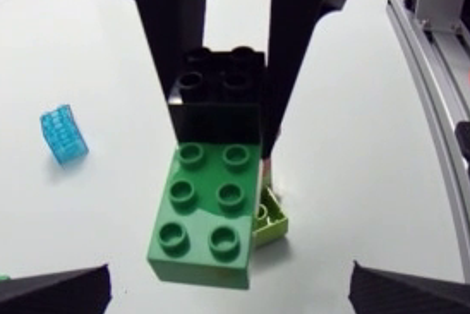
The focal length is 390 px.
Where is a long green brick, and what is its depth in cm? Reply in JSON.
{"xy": [201, 239], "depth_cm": 11.8}
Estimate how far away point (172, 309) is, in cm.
24.4
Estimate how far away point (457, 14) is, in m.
0.358
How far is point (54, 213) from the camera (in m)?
0.306
